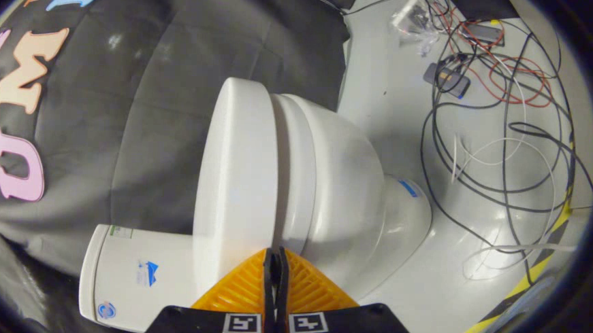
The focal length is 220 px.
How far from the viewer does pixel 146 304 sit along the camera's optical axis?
0.277m

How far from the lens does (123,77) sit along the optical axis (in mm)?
472

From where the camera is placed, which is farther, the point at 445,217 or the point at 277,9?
the point at 277,9

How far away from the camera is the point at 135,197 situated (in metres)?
0.574

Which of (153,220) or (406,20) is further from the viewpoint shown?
(153,220)

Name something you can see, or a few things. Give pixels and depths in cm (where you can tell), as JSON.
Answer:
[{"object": "black cloth wall", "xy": [164, 90], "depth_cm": 55.3}, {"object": "white toilet", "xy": [341, 185]}, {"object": "toilet lid", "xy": [235, 171]}, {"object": "pale floor", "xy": [382, 90], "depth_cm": 62.1}, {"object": "tank", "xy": [137, 283], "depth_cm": 30.8}]

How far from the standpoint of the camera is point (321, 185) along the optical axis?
0.157 metres

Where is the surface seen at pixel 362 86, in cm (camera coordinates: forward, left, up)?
(70.2, -23.2, 31.5)

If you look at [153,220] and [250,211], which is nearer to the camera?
[250,211]

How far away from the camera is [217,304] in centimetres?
7.5

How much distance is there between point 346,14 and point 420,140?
0.821 metres

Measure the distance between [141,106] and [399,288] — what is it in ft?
2.952

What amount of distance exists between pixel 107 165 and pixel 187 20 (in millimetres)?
609

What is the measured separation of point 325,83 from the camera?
79.2 cm

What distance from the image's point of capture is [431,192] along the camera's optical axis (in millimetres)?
435

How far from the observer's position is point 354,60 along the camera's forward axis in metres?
0.753

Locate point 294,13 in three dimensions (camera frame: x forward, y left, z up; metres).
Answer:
(0.675, -0.009, 0.689)

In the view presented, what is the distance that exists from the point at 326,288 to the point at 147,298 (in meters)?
0.435
